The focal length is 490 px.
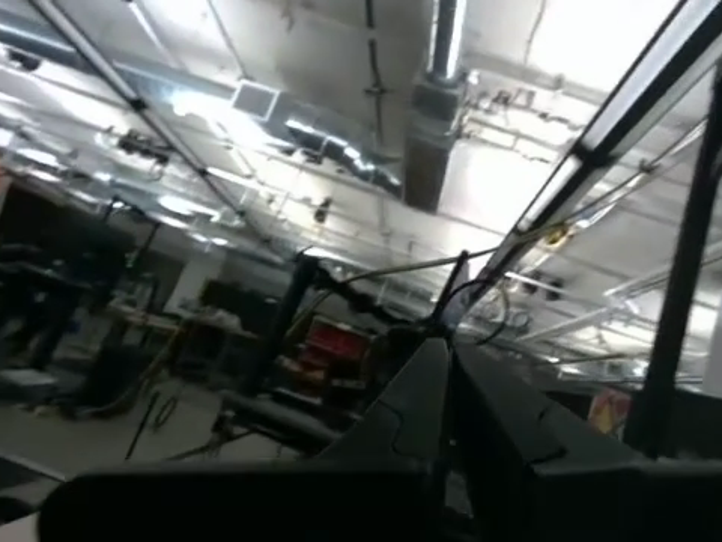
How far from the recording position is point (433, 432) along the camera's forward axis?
0.064 meters

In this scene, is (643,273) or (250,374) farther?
(643,273)

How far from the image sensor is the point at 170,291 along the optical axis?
16.687 ft

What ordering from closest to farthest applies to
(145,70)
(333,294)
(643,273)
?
(333,294) < (145,70) < (643,273)

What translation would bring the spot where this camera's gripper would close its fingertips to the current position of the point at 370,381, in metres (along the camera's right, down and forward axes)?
(-0.007, 0.112, 0.474)

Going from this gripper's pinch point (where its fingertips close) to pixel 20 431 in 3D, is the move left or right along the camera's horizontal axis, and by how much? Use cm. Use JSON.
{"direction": "left", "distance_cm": 216.2}

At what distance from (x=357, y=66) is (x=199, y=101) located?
1366 mm

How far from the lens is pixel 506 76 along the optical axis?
272.1 centimetres

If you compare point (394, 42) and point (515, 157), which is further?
point (515, 157)

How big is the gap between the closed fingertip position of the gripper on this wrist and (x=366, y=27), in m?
3.024

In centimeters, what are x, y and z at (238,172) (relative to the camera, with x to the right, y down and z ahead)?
(-119.7, -97.2, 495.3)

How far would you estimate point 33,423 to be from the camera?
345.1 cm

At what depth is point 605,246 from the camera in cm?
392.2

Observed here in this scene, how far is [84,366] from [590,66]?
15.358 ft

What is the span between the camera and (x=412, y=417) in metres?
0.068

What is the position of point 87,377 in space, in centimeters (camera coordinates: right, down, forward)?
(-224.1, 87.9, 421.3)

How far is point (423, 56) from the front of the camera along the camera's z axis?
2829 mm

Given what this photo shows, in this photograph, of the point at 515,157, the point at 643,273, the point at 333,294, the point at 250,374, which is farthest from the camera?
the point at 643,273

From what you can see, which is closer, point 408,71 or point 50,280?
point 408,71

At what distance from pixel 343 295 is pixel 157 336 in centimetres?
400.7

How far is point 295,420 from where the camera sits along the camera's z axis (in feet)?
3.785

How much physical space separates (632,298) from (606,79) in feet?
8.585

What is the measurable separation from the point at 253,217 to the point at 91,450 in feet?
9.140

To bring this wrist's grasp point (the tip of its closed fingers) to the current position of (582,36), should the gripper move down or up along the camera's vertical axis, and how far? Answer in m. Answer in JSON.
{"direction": "up", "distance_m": 1.172}

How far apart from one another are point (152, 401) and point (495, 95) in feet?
12.941

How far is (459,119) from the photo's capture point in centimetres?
300.0

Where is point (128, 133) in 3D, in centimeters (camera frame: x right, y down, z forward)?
(-225.8, -134.6, 498.2)
